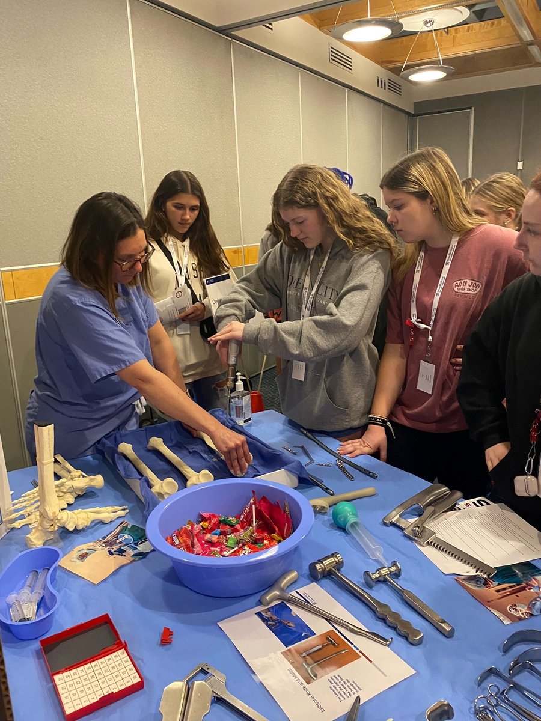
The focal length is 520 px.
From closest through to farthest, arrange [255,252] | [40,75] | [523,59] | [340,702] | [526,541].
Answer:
[340,702] < [526,541] < [40,75] < [255,252] < [523,59]

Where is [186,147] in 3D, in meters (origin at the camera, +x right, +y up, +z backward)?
(-0.58, 1.45, -3.57)

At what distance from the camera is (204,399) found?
2.89 m

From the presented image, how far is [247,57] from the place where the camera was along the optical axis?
158 inches

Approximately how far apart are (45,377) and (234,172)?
2855 mm

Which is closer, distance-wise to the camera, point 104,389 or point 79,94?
point 104,389

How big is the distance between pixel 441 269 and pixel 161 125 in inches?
94.6

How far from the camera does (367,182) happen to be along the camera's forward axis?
6.20 m

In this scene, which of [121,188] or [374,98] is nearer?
[121,188]

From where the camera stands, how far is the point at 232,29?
3.67 m

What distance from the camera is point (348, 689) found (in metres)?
0.82

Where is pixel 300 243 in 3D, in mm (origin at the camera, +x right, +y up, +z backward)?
(104, 409, -1832)

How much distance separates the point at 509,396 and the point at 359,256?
2.10 ft

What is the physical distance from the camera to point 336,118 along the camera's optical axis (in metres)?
5.32

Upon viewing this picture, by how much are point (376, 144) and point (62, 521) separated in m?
6.12

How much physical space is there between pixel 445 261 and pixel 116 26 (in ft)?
8.15

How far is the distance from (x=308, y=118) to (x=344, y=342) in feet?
12.9

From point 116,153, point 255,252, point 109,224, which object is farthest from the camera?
point 255,252

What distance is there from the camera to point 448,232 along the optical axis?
164 centimetres

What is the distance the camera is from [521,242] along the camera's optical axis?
3.92ft

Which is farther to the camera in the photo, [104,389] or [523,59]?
[523,59]

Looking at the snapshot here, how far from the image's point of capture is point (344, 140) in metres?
5.52

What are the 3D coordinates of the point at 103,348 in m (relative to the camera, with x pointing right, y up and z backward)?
(-0.47, 0.03, -1.47)
